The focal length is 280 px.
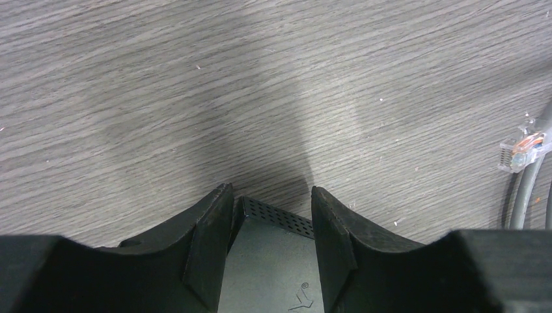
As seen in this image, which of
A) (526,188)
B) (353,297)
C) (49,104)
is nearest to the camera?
(353,297)

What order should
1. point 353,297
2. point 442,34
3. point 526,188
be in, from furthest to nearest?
point 526,188, point 442,34, point 353,297

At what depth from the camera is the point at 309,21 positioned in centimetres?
13.5

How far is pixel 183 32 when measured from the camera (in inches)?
5.01

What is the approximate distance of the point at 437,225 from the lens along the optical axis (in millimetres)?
180

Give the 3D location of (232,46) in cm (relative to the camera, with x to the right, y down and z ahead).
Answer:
(-2.0, -5.3, 13.2)

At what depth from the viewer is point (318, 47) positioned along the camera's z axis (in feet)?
0.46

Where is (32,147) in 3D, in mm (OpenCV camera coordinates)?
(-113, -5, 128)

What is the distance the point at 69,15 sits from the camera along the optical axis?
11.8cm

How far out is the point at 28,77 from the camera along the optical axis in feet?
0.40

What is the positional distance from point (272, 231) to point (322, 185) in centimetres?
4.0

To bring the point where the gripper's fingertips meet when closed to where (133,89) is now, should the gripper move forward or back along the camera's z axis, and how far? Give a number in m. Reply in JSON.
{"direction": "back", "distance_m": 0.020}

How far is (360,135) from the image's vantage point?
0.15 metres

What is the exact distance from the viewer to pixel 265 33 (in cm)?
13.3

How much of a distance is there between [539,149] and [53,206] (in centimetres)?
20.9

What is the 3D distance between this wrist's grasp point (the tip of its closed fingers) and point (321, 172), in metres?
0.03

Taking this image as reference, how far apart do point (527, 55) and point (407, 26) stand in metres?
0.08

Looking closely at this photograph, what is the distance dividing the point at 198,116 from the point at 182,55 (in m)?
0.03

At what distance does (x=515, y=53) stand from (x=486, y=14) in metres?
0.03

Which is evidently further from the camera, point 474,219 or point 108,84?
point 474,219

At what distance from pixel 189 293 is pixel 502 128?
19.5cm

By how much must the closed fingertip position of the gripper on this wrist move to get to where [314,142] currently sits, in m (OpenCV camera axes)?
(0.023, -0.026, 0.002)

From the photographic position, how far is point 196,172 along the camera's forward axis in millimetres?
145

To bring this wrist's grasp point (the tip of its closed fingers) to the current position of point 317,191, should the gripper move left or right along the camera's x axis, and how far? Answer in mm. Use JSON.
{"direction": "right", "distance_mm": 22}

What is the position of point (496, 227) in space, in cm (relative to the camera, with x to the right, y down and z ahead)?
(15.0, 4.7, 18.9)

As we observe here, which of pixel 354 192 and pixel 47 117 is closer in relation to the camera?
pixel 47 117
